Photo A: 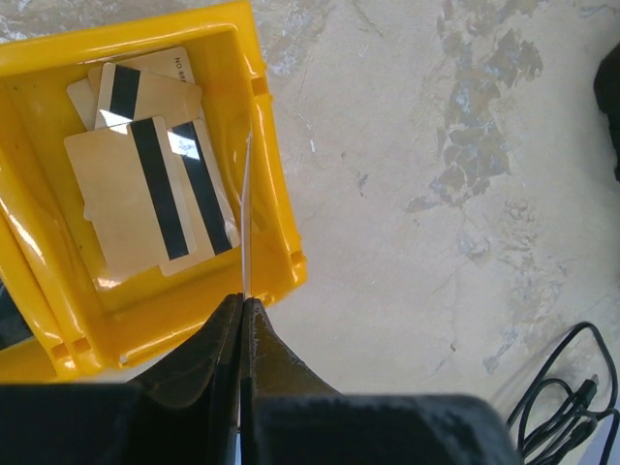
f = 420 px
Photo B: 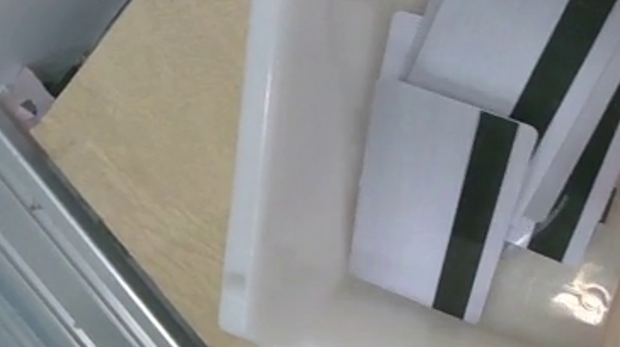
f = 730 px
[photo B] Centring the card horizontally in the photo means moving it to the left.
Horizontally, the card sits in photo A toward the left.
